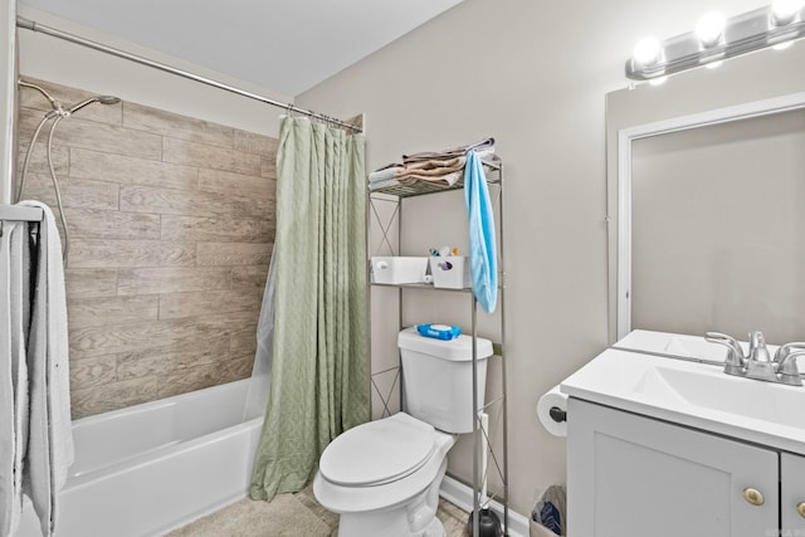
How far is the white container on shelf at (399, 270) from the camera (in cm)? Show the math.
Edges: (371, 270), (427, 270)
Actual size ~ 27.3 cm
Size in pixels = 427 - 371 = 56 px
Focal length ~ 370 px
Depth = focal length * actual size / size in pixels = 370 * 27.3 / 56 = 180.4 cm
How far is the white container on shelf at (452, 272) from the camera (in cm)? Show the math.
Edges: (430, 272), (470, 272)
Actual size ~ 16.9 cm
Size in pixels = 470 - 430 = 40 px
Depth = focal length * actual size / size in pixels = 370 * 16.9 / 40 = 156.3 cm
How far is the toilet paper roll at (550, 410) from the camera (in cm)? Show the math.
Edges: (557, 384), (556, 437)
Actual size ~ 15.1 cm
Size in pixels = sqrt((557 - 556)**2 + (437 - 384)**2) = 53 px
Depth = focal length * actual size / size in pixels = 370 * 15.1 / 53 = 105.4 cm
